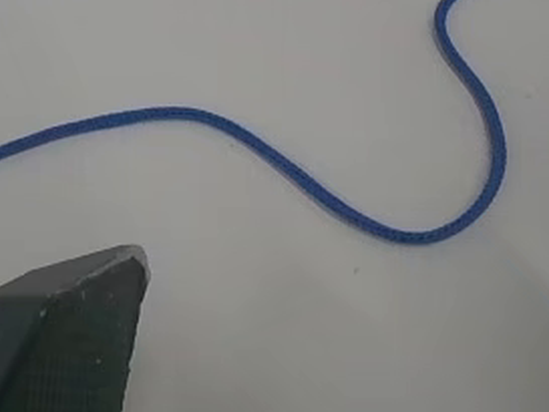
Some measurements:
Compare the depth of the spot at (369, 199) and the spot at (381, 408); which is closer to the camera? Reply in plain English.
Pretty sure it's the spot at (381, 408).
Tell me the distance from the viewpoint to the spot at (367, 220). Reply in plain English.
About 141 millimeters.
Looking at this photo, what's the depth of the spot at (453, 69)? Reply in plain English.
The camera is 160 millimeters from the spot at (453, 69).
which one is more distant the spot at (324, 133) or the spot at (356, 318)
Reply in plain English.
The spot at (324, 133) is further.
